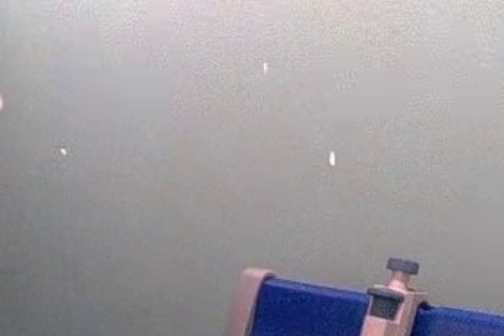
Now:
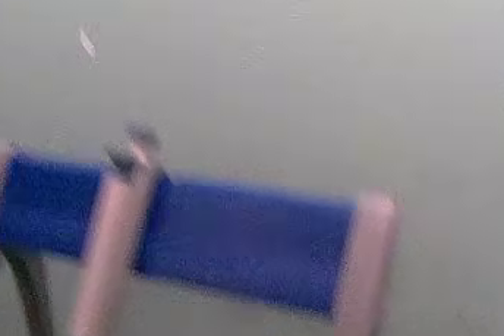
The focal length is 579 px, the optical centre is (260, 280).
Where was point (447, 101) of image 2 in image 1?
out of view
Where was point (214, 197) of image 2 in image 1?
[487, 331]
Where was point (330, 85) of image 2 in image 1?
out of view
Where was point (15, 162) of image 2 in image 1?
[269, 283]
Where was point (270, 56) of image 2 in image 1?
out of view
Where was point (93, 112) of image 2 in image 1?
[338, 222]
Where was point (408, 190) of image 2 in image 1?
out of view
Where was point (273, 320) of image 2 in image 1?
out of view
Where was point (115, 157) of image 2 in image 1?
[373, 291]
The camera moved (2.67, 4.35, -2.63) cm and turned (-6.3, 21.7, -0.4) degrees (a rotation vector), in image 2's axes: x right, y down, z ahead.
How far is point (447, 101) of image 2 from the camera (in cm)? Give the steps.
Same point in image 1: out of view, so can't triangulate
Depth by eye ≈ 40.6 cm
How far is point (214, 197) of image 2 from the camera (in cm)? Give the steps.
Same point in image 1: (487, 331)
Lens distortion: small
Corrected for the turn = (487, 331) rotated by (6.3, -21.7, 0.4) degrees = (256, 266)
Disparity in y = 266 - 197 = 69 px
Pixels from centre = 266 - 280 = -14 px
Depth = (focal length * move down - pixels from centre * move ahead) / disparity = (579 * 4.35 - (-14) * (-2.63)) / 69 = (2518.65 - 36.82) / 69 = 2481.83 / 69 = 36.0 cm
